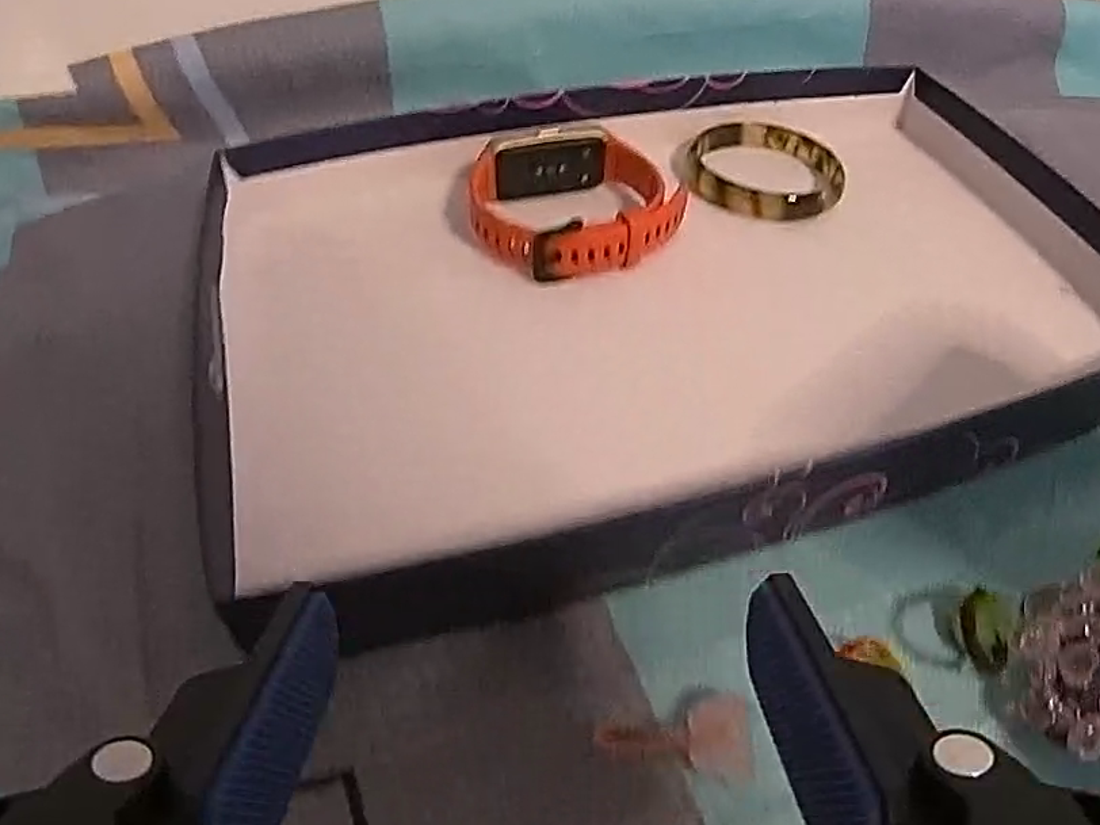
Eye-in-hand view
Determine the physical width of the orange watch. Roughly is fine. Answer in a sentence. The real width of the orange watch is roughly 7 centimeters.
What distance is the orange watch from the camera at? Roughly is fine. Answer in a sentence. Along the camera's viewing axis, the orange watch is 29 centimeters out.
